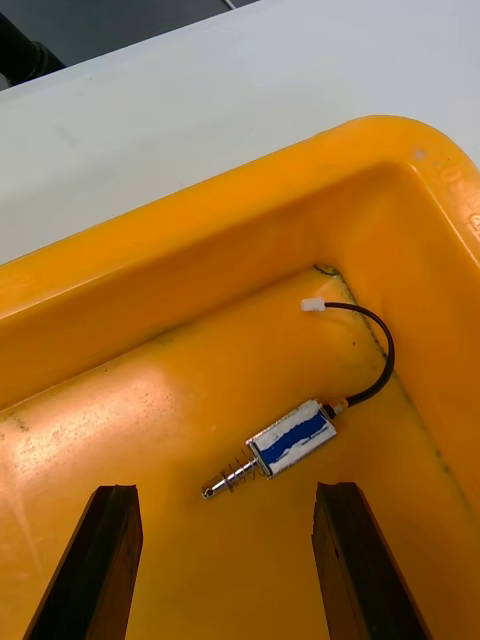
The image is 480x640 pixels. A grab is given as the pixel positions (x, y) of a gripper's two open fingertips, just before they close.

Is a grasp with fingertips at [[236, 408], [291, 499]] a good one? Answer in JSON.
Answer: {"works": true}

